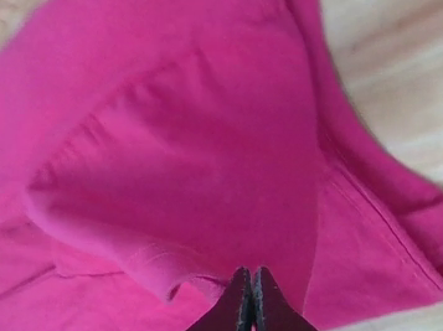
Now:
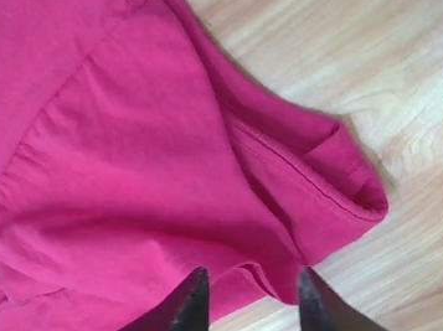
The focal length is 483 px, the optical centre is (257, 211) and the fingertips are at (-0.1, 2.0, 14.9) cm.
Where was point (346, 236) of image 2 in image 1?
[419, 300]
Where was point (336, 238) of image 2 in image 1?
[407, 300]
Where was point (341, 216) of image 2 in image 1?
[423, 282]
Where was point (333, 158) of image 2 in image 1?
[429, 225]
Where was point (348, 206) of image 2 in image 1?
[433, 276]
